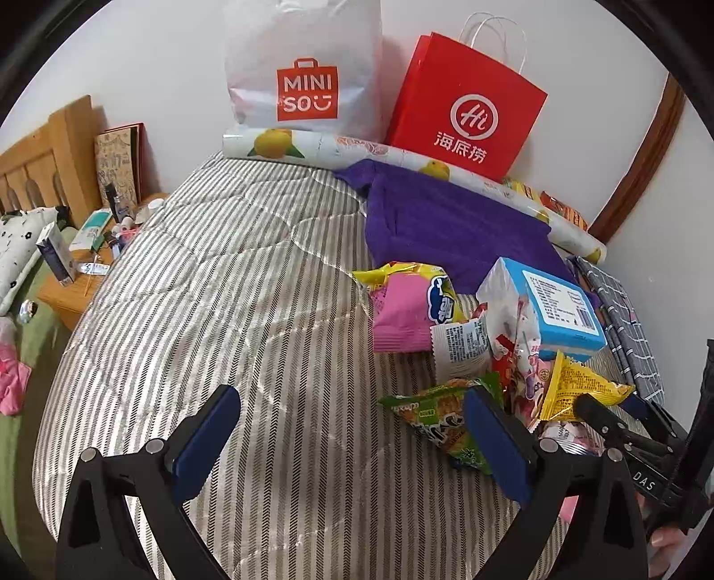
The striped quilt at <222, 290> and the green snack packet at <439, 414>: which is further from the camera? striped quilt
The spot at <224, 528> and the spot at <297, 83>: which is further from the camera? spot at <297, 83>
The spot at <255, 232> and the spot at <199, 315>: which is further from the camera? spot at <255, 232>
